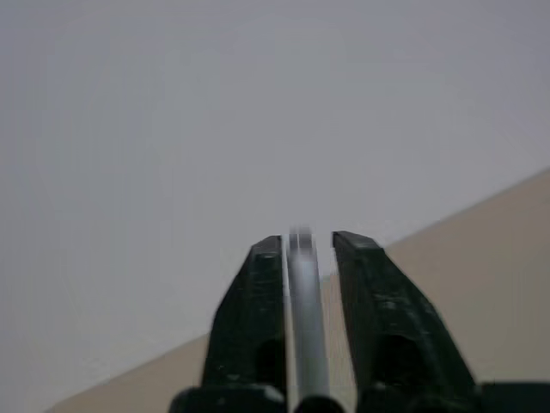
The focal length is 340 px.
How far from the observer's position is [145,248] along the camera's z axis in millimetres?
485

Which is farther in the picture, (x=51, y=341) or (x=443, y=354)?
(x=51, y=341)

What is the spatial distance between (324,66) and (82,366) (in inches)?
22.39

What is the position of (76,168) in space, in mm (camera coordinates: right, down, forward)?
(-273, -55, 459)

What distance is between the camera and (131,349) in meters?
0.494

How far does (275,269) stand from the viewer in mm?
76

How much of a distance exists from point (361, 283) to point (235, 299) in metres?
0.027

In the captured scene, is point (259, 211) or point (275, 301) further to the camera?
point (259, 211)

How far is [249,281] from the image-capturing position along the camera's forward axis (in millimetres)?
72

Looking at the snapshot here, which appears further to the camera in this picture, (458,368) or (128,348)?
(128,348)

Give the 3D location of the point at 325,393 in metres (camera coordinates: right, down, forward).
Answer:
(0.013, 0.050, 0.090)

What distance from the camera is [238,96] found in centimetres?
49.1

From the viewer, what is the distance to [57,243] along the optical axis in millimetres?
465

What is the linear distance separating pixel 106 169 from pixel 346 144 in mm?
354

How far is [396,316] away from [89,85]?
511 millimetres

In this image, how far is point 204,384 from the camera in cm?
6.2

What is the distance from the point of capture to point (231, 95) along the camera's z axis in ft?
1.604

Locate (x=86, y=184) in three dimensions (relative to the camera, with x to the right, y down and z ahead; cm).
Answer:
(-26.1, -3.3, 46.4)

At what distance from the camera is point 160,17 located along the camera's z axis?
46.1 centimetres

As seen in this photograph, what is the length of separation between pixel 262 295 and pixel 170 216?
444 millimetres

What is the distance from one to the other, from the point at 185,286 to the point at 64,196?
0.684 feet
